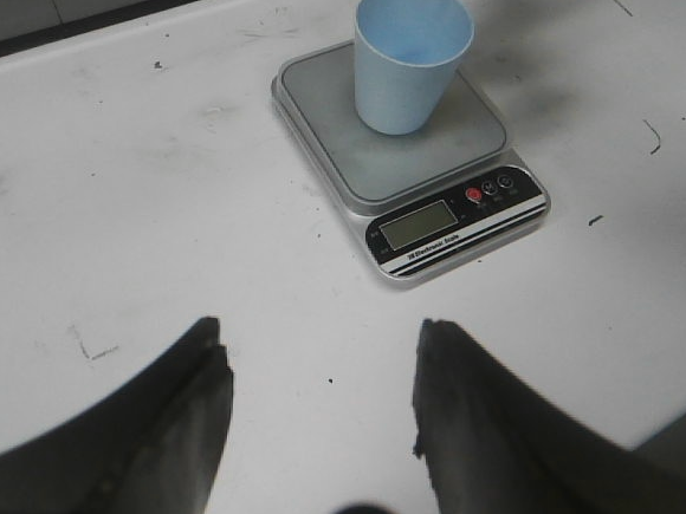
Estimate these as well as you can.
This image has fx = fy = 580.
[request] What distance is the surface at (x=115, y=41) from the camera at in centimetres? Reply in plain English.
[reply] Looking through the camera, the surface at (x=115, y=41) is about 48.6 cm away.
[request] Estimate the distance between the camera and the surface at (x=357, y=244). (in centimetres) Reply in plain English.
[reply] Along the camera's viewing axis, the surface at (x=357, y=244) is 41.9 cm out.
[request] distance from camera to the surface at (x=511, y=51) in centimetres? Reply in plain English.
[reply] The surface at (x=511, y=51) lies at roughly 52.5 cm from the camera.
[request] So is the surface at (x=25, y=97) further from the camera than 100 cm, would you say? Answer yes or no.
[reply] no
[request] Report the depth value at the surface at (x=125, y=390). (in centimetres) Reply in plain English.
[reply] From the viewpoint of this photo, the surface at (x=125, y=390) is 8.8 cm away.
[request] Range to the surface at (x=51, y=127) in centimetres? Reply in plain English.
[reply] The camera is separated from the surface at (x=51, y=127) by 44.0 cm.
